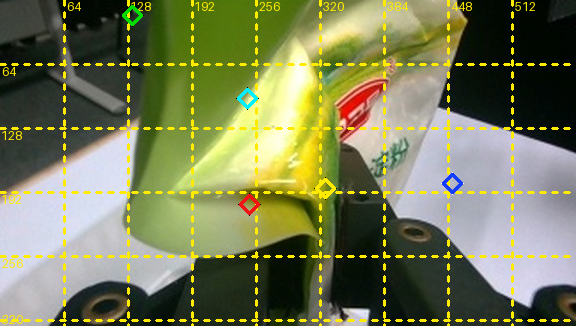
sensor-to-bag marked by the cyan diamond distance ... 7.6 cm
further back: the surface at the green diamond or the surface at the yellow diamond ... The surface at the green diamond
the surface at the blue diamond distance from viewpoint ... 46.5 cm
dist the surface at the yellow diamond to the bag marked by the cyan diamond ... 2.4 cm
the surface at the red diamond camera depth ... 7.2 cm
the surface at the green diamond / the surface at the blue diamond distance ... 243.6 cm
